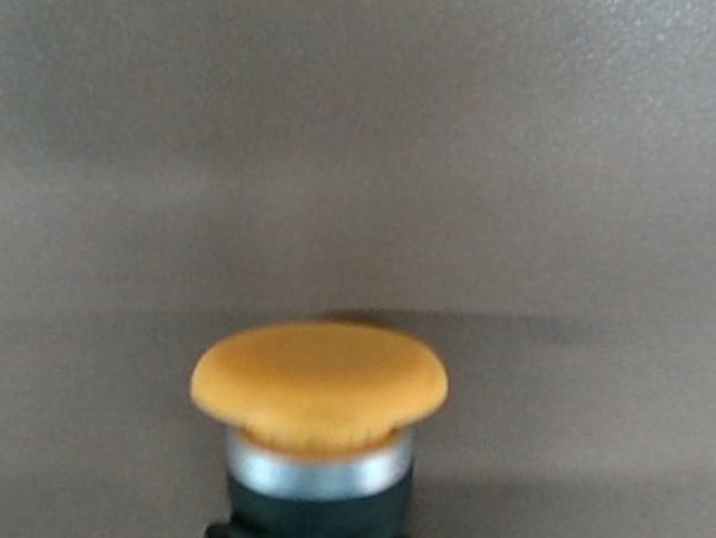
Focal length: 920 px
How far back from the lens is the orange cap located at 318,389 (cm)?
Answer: Approximately 14.1 centimetres.
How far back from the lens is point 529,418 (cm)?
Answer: Approximately 16.6 centimetres.
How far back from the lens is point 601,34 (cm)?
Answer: Approximately 14.8 centimetres.
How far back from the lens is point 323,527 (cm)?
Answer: Approximately 14.2 centimetres.
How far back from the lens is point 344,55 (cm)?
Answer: Approximately 15.2 centimetres.
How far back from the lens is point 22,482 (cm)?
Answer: Approximately 17.8 centimetres.
